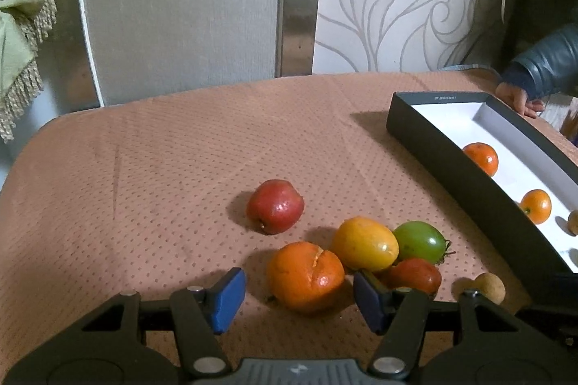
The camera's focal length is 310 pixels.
- Which way would you flick the green fruit near column 419, row 239, right or left from the camera's view, to shrink its gap to the red fruit near column 276, row 206?
- left
- Scanning the image from left to right, is the red fruit near column 276, row 206 passed before the green fruit near column 419, row 239?
- yes
